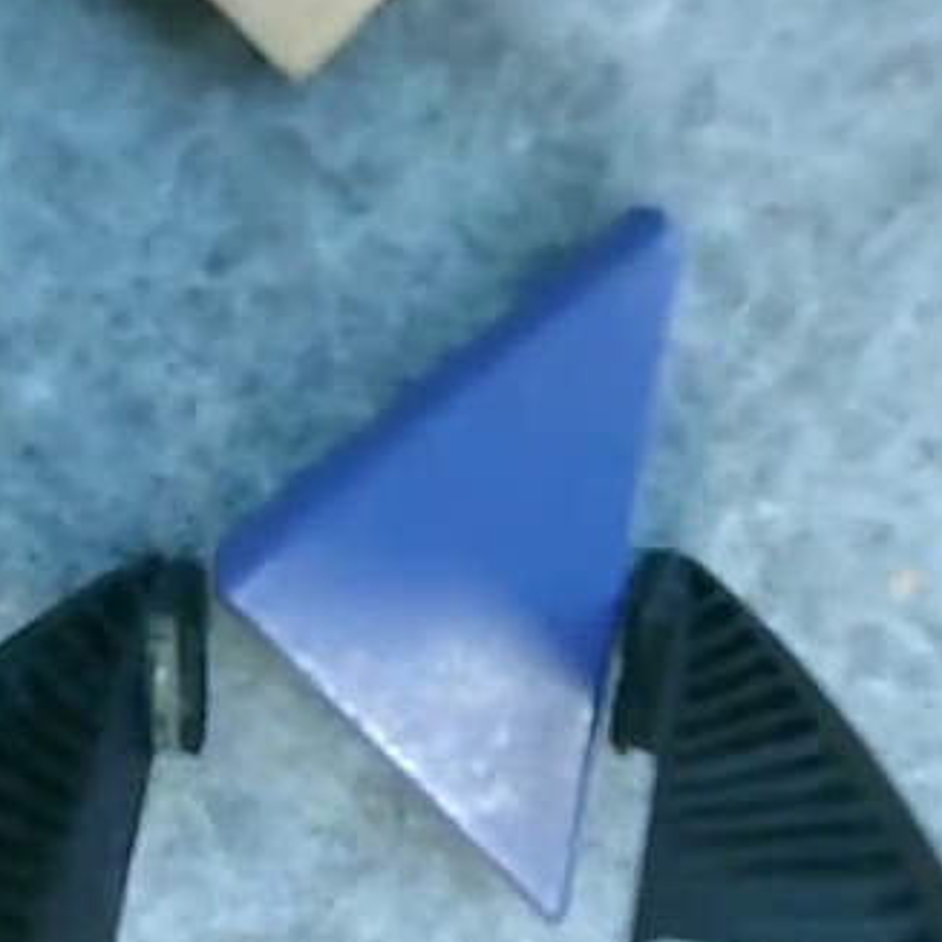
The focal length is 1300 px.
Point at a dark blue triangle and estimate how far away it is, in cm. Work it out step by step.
Location: (479, 517)
Edges: (270, 503), (630, 569)
Size in the image = sqrt((630 - 270)^2 + (569 - 503)^2) = 366 px
Real size: about 3.0 cm
Distance from the camera = focal length * real size / size in the image = 1300 * 3.0 / 366 = 10.7 cm
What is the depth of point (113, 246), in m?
0.107
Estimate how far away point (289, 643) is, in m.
0.107
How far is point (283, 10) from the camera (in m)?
0.095
